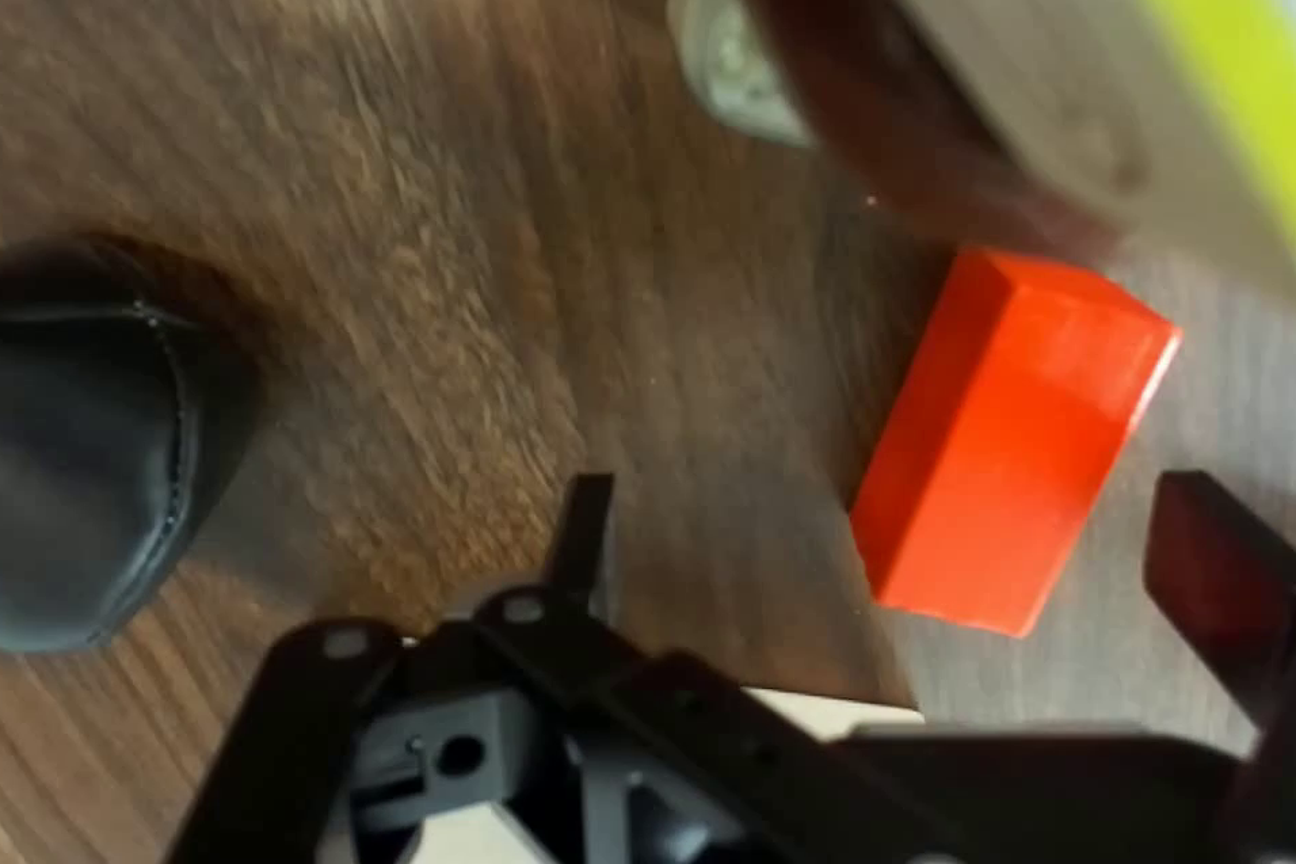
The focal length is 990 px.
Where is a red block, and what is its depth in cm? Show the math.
Position in the image: (1009, 445)
Edge pixels: (894, 400), (1103, 488)
Apparent size = sqrt((1103 - 894)^2 + (488 - 400)^2) = 227 px
Real size ≈ 3.9 cm
Depth = focal length * real size / apparent size = 990 * 3.9 / 227 = 17.0 cm
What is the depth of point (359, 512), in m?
0.192
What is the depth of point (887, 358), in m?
0.185
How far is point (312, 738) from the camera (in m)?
0.093
